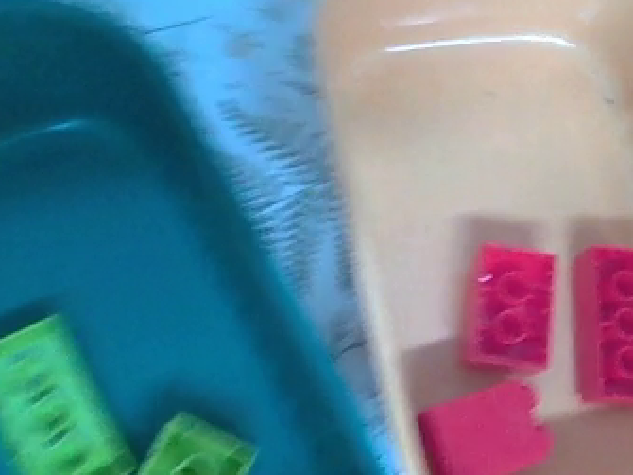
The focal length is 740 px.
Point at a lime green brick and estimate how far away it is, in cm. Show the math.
Position in the image: (67, 451)
Endpoints: (2, 440), (97, 392)
Apparent size = √((97 - 2)² + (440 - 392)²) = 106 px
True size ≈ 3.5 cm
Depth = focal length × true size / apparent size = 740 × 3.5 / 106 = 24.4 cm
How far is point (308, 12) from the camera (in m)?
0.334
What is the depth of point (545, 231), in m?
0.327
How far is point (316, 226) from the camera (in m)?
0.308
